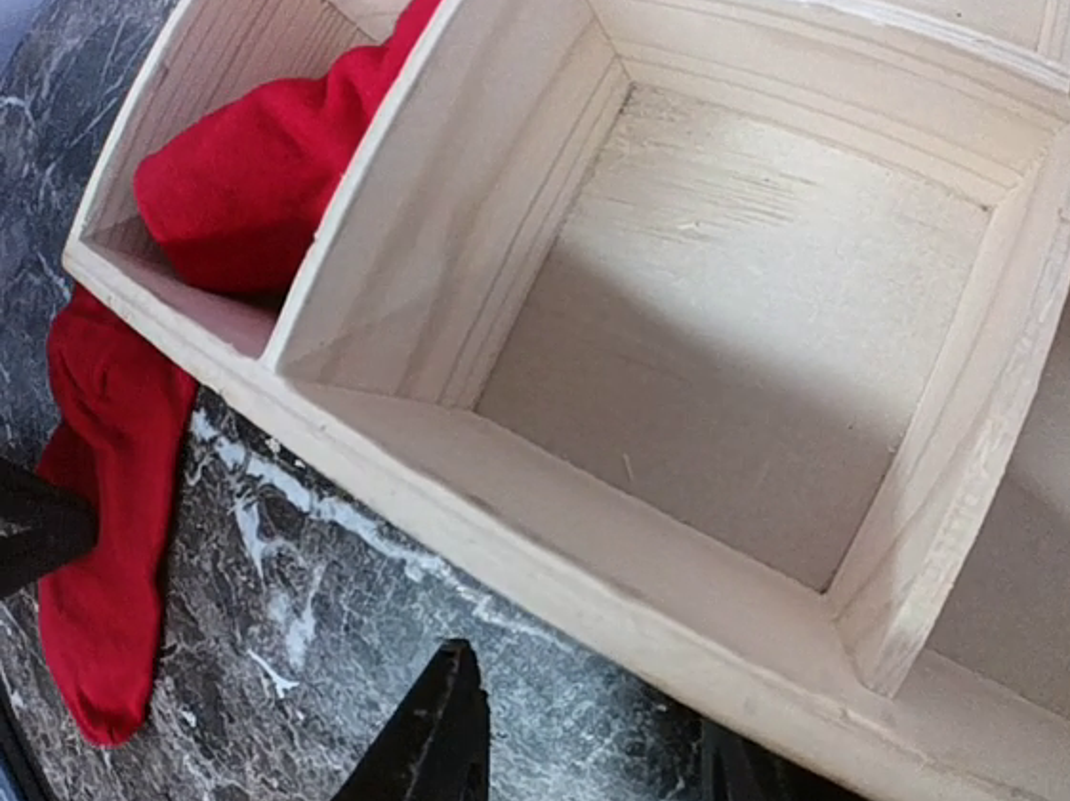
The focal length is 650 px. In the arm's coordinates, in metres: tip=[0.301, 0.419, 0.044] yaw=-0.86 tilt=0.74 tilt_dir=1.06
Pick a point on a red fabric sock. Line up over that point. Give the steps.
Red fabric sock: pixel (235, 195)
Where the gripper would land: (652, 634)
Offset right in the image: about -0.062 m
Offset up in the image: about 0.073 m
Image right, in the arm's axes = (cos(yaw), sin(yaw)) = (cos(-0.86), sin(-0.86)) = (0.652, -0.758)
Image up, in the arm's axes = (-sin(yaw), cos(yaw)) = (0.758, 0.652)
Move = offset right * image right + offset up * image up = -0.062 * (0.652, -0.758) + 0.073 * (0.758, 0.652) = (0.015, 0.095) m
Target = tip + move = (0.301, 0.419) + (0.015, 0.095) = (0.316, 0.514) m
Distance to move = sqrt(0.015^2 + 0.095^2) = 0.096 m
Lined up before moving (within 0.02 m)? 0.096 >= 0.02, so no
